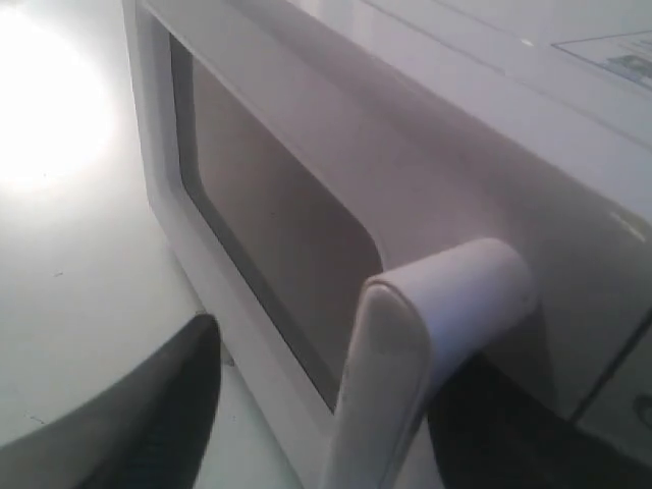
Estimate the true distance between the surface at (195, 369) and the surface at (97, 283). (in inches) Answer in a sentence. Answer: A string stretched from the surface at (195, 369) to the surface at (97, 283) would measure 12.3 in.
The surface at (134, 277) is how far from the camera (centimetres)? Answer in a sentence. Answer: The estimated depth of the surface at (134, 277) from the camera is 37.9 cm.
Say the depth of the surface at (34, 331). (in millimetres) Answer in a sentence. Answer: The surface at (34, 331) appears at a camera distance of 337 mm.
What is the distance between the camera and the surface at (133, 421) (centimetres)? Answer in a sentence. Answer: The depth of the surface at (133, 421) is 7.2 cm.
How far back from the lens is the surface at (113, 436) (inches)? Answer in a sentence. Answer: The camera is separated from the surface at (113, 436) by 2.7 in.
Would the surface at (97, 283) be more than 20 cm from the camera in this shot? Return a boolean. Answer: true
